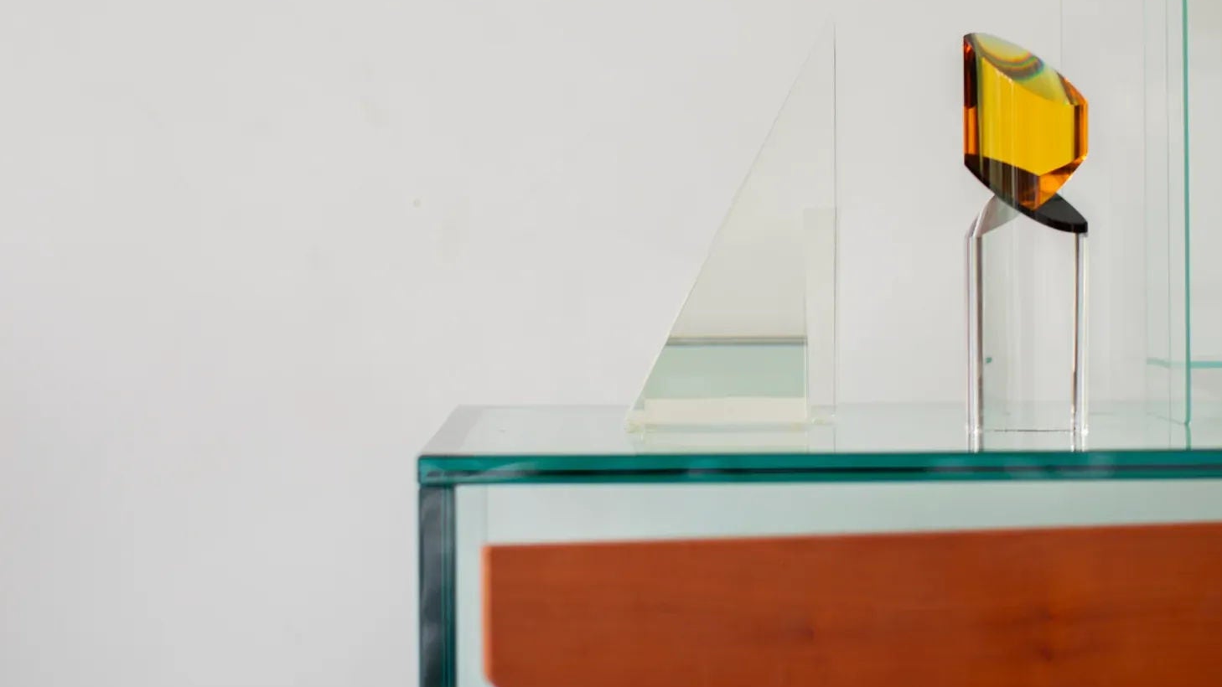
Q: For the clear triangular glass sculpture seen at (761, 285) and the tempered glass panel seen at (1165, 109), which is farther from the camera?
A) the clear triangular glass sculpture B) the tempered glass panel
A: B) the tempered glass panel
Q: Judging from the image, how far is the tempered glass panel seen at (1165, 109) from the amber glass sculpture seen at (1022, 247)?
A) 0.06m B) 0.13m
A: B) 0.13m
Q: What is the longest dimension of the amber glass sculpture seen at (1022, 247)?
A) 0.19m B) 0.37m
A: A) 0.19m
